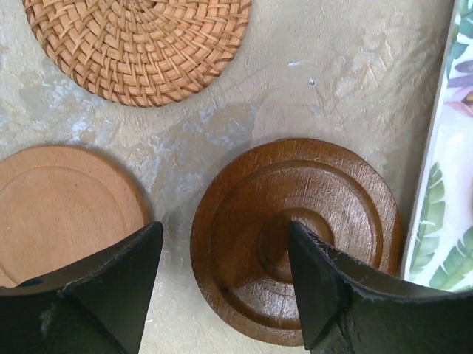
the wooden coaster at column 307, row 181 range from camera (mm) = 144
the brown coaster at column 142, row 53 L/R of the jaws = left
the wooden coaster at column 307, row 181 left/right of gripper = right
approach-axis distance from fingertips to the brown coaster at column 142, row 53 (mm) = 57
